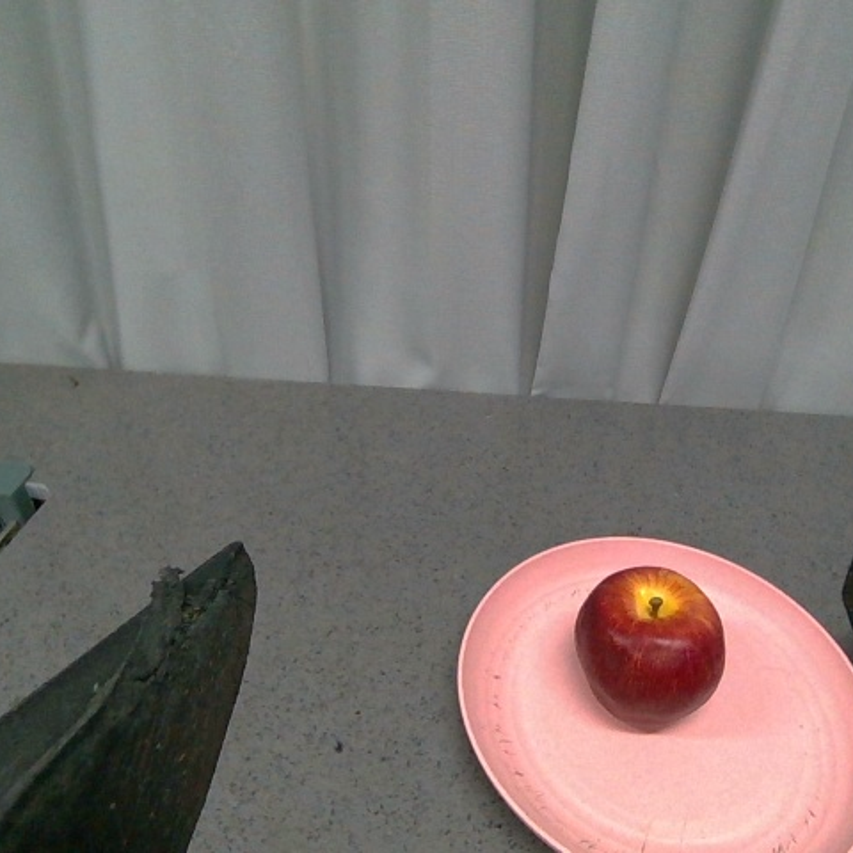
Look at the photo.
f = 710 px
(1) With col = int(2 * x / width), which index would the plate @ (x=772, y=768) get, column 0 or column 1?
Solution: Column 1.
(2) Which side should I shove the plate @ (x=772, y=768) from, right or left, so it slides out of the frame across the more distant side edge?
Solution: Right.
